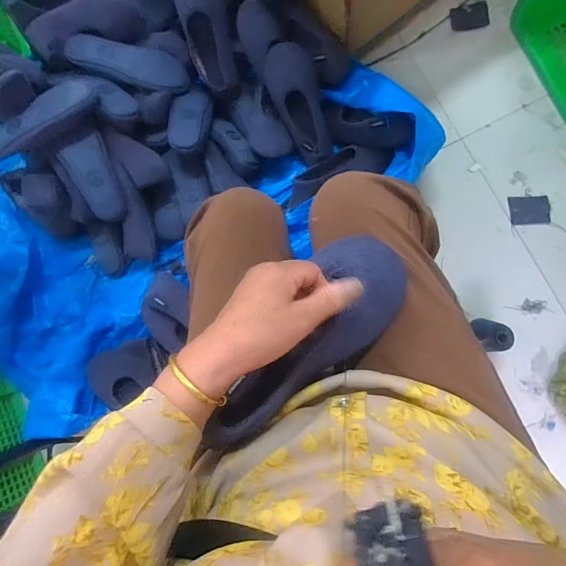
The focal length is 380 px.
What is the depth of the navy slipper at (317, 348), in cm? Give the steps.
Opposite edges: (369, 236), (233, 450)
Physical span parallel to the image plane ≈ 23.6 cm
Span in pixels = sqrt((369 - 233)^2 + (450 - 236)^2) = 254 px
Depth = focal length * physical span / span in pixels = 380 * 23.6 / 254 = 35.3 cm
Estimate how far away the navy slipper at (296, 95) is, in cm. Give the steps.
Opposite edges: (280, 42), (313, 163)
Physical span parallel to the image plane ≈ 26.7 cm
Span in pixels = sqrt((313 - 280)^2 + (163 - 42)^2) = 125 px
Depth = focal length * physical span / span in pixels = 380 * 26.7 / 125 = 81.2 cm
